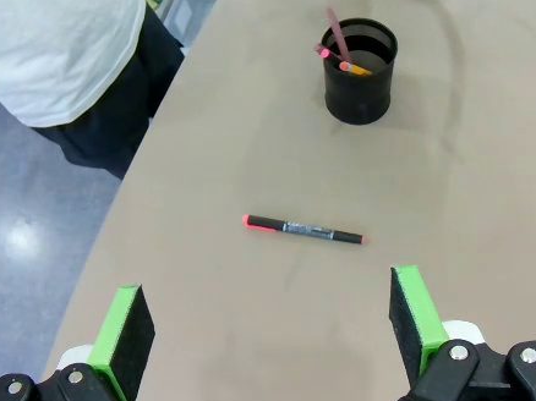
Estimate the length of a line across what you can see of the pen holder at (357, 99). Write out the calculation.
Real size ≈ 12.4 cm
Opposite edges: (351, 122), (365, 18)
Size in pixels = √((365 - 351)² + (122 - 18)²) = 105 px
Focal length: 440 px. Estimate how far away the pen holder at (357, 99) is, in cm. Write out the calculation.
Distance from the camera = focal length · real size / size in pixels = 440 · 12.4 / 105 = 52.0 cm
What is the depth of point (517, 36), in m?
0.549
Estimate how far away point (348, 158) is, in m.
0.514
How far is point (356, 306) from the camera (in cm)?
44.0
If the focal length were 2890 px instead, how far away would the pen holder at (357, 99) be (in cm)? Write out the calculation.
Distance from the camera = focal length · real size / size in pixels = 2890 · 12.4 / 105 = 341.3 cm
